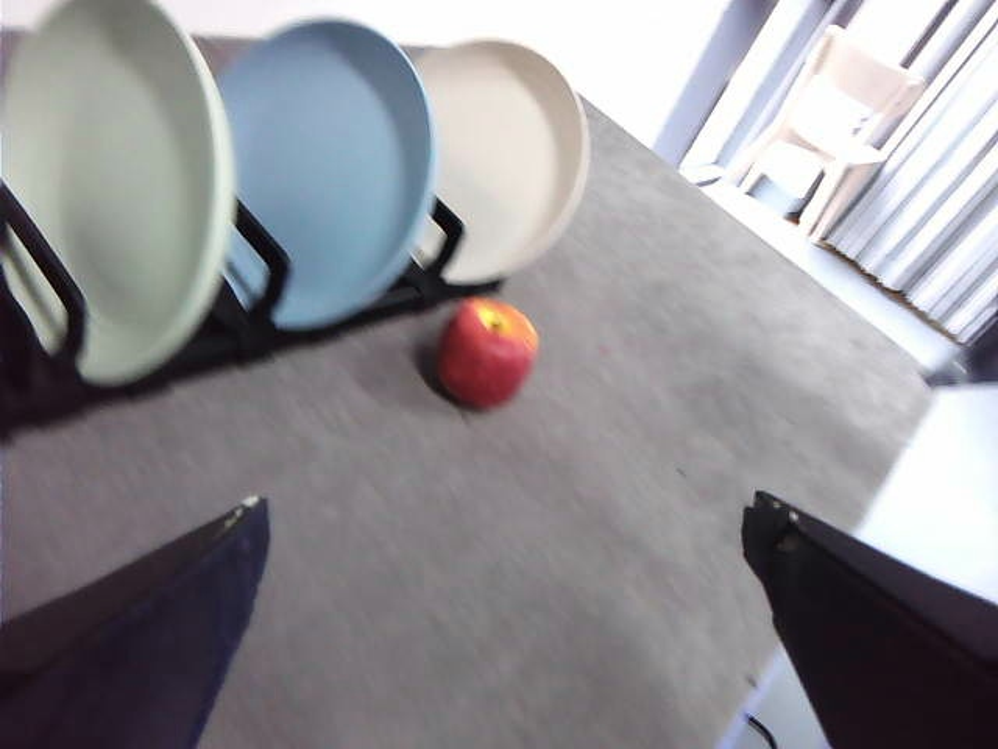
Query: The rack at (236, 334) is where the apple has to end up. Which way does it move, left or right? Format: JSON
Result: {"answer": "left"}
Query: What's the sideways direction that gets the gripper in line with the green plate at (109, 178)? Format: JSON
Result: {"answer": "left"}
Query: down or up in the image to keep the gripper away from the green plate at (109, 178)? Format: JSON
Result: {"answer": "down"}
Query: In the image, should the green plate at (109, 178) move up or down to reach the rack at (236, 334)? Format: JSON
Result: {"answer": "down"}
Query: If someone slid the green plate at (109, 178) over to the apple, would it travel up or down in the frame? Format: JSON
Result: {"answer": "down"}
